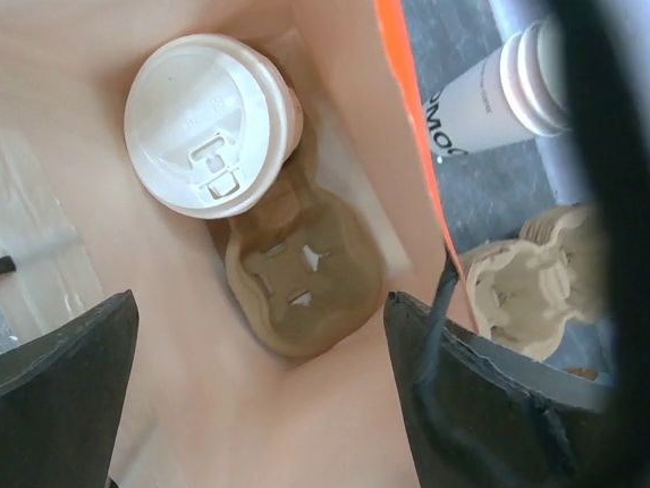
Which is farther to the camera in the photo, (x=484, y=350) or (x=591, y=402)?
(x=484, y=350)

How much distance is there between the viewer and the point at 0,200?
15.2cm

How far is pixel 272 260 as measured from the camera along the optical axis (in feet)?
1.01

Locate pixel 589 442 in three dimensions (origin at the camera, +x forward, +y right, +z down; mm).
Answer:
(60, 30, 23)

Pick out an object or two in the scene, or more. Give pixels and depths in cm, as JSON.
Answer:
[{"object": "brown carrier", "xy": [302, 270], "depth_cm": 30.9}]

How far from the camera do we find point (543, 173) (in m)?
0.58

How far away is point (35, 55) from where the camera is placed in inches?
7.08

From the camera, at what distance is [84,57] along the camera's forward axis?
0.666 ft

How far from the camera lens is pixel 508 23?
58.0 centimetres

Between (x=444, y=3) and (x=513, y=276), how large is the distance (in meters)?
0.29

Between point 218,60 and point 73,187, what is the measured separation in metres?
0.09

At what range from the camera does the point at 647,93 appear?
512mm

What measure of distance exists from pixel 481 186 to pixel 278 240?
29.4 centimetres

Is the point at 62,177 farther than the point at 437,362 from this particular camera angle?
Yes

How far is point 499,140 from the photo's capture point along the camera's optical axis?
43.9 centimetres

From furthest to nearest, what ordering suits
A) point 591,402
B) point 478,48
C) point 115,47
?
point 478,48 > point 115,47 > point 591,402

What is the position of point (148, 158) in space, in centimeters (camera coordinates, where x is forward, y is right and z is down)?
(23.5, -8.8, -4.3)

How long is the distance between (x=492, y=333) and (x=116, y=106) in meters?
0.37
